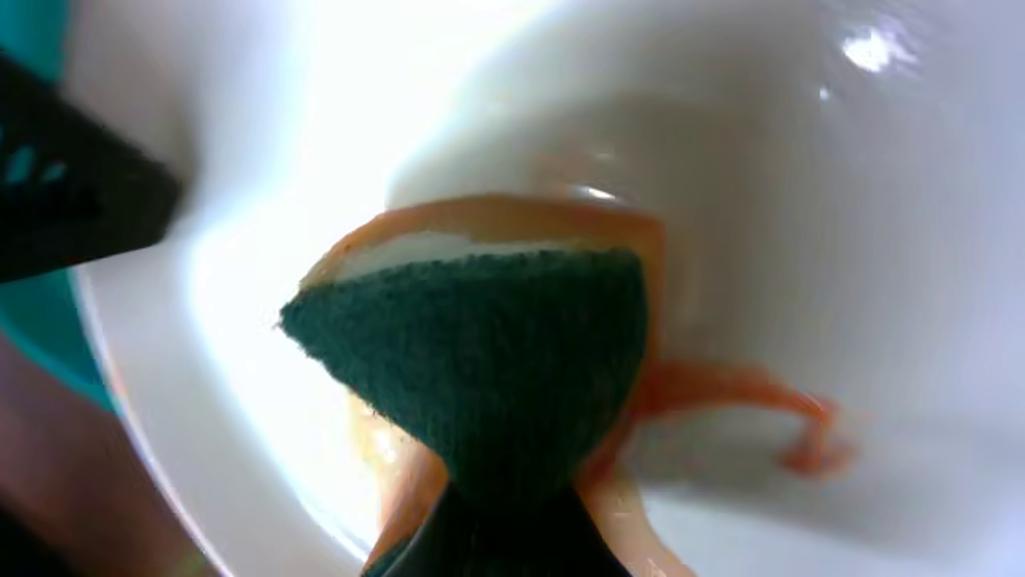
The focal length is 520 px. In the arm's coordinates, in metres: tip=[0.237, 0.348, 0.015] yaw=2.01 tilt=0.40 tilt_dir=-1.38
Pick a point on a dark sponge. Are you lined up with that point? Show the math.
Dark sponge: pixel (486, 345)
Where the gripper would land: (522, 451)
Error right in the picture ≈ 0.003 m
Error up in the picture ≈ 0.034 m
Picture right, in the arm's axes = (cos(yaw), sin(yaw)) = (cos(2.01), sin(2.01)) = (-0.425, 0.905)
Picture up, in the arm's axes = (-sin(yaw), cos(yaw)) = (-0.905, -0.425)
Move = error right * picture right + error up * picture up = 0.003 * (-0.425, 0.905) + 0.034 * (-0.905, -0.425) = (-0.032, -0.012) m
Goal = tip + move = (0.237, 0.348) + (-0.032, -0.012) = (0.205, 0.336) m
Length of the move = sqrt((-0.032)^2 + (-0.012)^2) = 0.034 m
Lined up (within 0.02 m)? 0.034 >= 0.02, so no
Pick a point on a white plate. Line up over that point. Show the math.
White plate: pixel (806, 122)
Where the gripper would land: (522, 451)
Error right in the picture ≈ 0.039 m
Error up in the picture ≈ 0.062 m
Picture right, in the arm's axes = (cos(yaw), sin(yaw)) = (cos(2.01), sin(2.01)) = (-0.425, 0.905)
Picture up, in the arm's axes = (-sin(yaw), cos(yaw)) = (-0.905, -0.425)
Move = error right * picture right + error up * picture up = 0.039 * (-0.425, 0.905) + 0.062 * (-0.905, -0.425) = (-0.073, 0.009) m
Goal = tip + move = (0.237, 0.348) + (-0.073, 0.009) = (0.164, 0.357) m
Length of the move = sqrt((-0.073)^2 + 0.009^2) = 0.074 m
Lined up already (within 0.02 m)? 0.074 >= 0.02, so no
